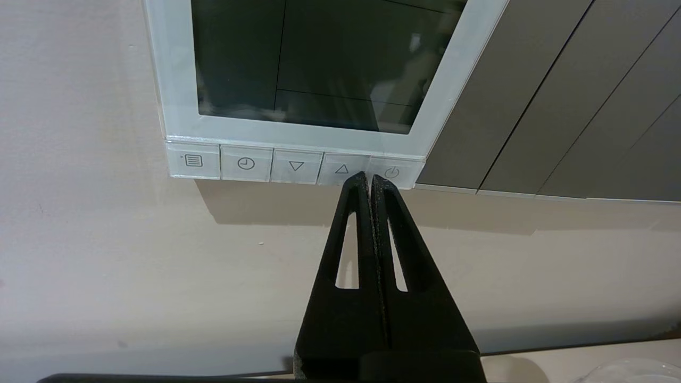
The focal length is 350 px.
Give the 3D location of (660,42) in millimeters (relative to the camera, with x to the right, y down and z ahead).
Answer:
(102, -49, 109)

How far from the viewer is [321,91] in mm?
101

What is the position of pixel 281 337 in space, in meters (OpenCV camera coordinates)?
(-0.044, 0.104, 0.252)

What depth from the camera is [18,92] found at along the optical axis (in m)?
0.105

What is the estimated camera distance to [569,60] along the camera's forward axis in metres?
0.109

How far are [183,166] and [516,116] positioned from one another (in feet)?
0.377

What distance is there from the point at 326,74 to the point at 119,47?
0.200 ft

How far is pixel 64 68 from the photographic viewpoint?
0.333 ft

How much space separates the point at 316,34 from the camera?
0.294 feet

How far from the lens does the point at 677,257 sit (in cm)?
25.5

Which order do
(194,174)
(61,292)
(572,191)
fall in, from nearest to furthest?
(194,174)
(572,191)
(61,292)

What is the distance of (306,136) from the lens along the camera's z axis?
112 mm

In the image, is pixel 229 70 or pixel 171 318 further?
pixel 171 318

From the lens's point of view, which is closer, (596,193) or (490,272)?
(596,193)

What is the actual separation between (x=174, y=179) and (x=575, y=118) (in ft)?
0.507

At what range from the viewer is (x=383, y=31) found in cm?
9.1

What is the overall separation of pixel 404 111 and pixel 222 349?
0.227 m

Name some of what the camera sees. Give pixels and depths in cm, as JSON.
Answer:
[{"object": "up-arrow button", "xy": [341, 169], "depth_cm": 12.3}, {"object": "power button", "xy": [392, 172], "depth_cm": 12.7}]
